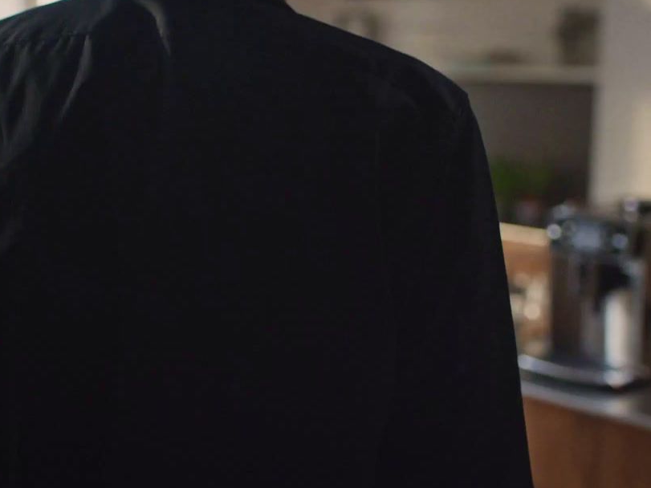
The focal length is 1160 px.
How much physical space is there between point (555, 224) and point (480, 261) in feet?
5.57

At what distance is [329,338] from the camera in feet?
3.06

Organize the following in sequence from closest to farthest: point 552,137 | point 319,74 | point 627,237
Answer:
1. point 319,74
2. point 627,237
3. point 552,137

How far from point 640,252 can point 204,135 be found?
1.72m

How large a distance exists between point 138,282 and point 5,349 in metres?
0.13

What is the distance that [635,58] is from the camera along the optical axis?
15.4ft

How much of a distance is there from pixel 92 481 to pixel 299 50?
0.38 meters

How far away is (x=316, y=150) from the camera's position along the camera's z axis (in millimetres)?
923

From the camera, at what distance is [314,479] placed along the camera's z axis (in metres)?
0.94

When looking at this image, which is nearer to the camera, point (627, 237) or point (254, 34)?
point (254, 34)

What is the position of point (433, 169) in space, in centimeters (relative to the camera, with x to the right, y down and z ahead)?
(9, -6, 94)

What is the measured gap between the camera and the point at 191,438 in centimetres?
93

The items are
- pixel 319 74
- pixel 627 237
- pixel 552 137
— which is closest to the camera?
pixel 319 74

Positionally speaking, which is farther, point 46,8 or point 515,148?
point 515,148

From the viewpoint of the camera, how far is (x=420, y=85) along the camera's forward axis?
94 cm

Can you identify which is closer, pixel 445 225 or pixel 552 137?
pixel 445 225

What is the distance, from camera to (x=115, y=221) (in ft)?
3.04

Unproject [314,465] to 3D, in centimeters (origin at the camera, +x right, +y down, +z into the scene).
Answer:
(-1, 18, 94)

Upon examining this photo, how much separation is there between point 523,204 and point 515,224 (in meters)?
0.10

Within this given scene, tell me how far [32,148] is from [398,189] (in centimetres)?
30

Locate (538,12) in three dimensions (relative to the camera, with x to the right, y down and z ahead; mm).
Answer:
(969, -1055, 5232)

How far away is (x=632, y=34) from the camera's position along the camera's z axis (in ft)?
15.4

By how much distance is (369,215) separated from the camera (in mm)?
936
